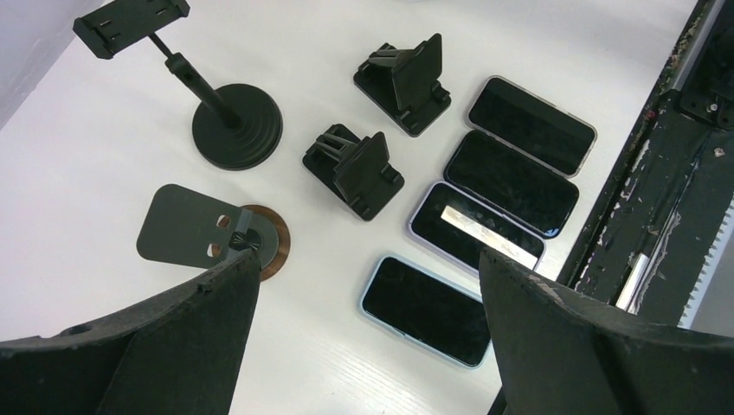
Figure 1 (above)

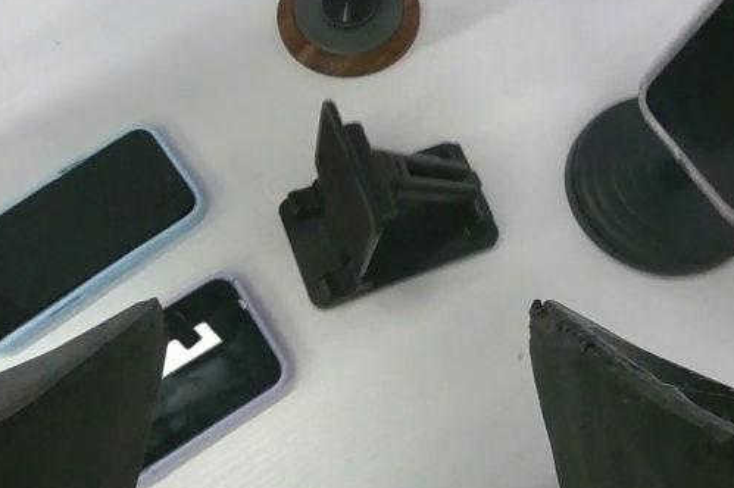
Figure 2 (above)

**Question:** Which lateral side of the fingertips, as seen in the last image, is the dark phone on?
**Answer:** left

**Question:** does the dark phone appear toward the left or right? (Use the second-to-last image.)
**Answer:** right

